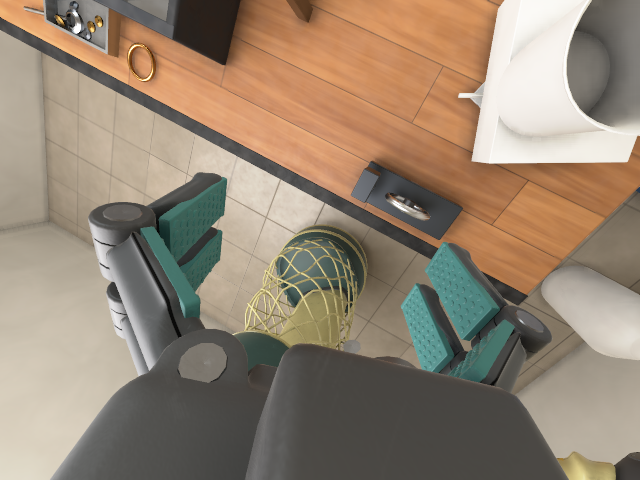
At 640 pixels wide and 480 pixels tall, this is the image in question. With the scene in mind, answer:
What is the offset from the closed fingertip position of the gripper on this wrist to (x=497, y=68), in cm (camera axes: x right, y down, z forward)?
(34.8, -34.5, 35.2)

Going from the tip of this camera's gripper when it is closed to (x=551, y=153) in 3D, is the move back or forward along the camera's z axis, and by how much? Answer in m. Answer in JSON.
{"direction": "forward", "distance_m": 0.331}

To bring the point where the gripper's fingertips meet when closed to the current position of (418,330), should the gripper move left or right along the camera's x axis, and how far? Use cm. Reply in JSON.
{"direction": "right", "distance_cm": 4.9}

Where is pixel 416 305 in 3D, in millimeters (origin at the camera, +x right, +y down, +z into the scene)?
(53, 36, 136)

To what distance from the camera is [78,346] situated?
1548mm

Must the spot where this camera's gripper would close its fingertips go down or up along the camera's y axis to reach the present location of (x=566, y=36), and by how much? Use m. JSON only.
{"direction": "up", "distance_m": 0.230}

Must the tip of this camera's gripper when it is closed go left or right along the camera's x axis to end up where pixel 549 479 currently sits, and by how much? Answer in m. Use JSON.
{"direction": "right", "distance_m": 0.019}

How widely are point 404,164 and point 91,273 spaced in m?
2.521

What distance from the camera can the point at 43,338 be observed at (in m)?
1.507

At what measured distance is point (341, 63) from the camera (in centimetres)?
61.9

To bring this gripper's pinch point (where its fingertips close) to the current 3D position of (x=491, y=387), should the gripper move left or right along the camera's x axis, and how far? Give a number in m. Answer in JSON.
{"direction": "right", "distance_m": 0.018}

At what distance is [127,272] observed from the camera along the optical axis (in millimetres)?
64

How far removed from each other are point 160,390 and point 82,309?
2.418 m

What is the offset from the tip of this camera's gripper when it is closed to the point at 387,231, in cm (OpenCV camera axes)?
(19.5, -3.1, 59.0)

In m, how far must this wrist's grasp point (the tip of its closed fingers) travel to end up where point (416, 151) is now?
0.609

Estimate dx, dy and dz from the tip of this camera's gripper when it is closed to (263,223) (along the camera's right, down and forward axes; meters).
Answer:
(-0.390, -0.119, 1.553)

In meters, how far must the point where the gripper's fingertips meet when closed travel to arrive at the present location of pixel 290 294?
1.461

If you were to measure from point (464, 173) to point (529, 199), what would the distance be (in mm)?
166

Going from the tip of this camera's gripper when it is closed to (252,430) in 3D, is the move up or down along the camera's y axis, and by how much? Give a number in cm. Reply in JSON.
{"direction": "down", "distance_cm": 2.3}

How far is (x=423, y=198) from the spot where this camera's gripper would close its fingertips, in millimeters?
565
